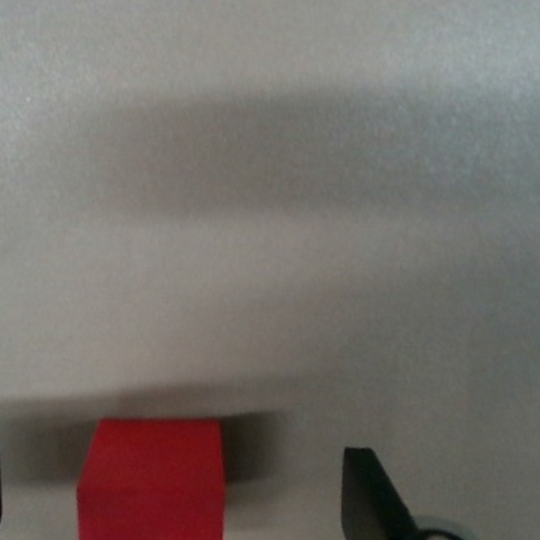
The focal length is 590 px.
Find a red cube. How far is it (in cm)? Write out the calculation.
Position in the image: (152, 479)
Edges: (78, 515), (223, 515)
Span in pixels = 223 - 78 = 145 px
Physical span ≈ 3.4 cm
Distance = focal length · physical span / span in pixels = 590 · 3.4 / 145 = 13.8 cm
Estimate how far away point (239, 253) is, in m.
0.158
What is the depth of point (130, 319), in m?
0.161
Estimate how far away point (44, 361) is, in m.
0.162
